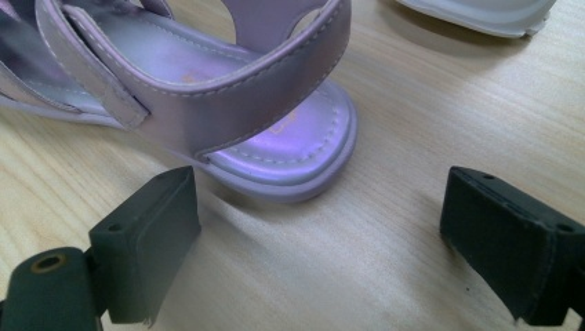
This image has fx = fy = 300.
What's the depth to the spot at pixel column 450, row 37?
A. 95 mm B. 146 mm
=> B.
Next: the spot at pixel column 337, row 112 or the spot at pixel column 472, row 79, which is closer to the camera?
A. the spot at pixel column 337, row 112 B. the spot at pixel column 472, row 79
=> A.
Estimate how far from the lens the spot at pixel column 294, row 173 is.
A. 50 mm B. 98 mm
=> B.
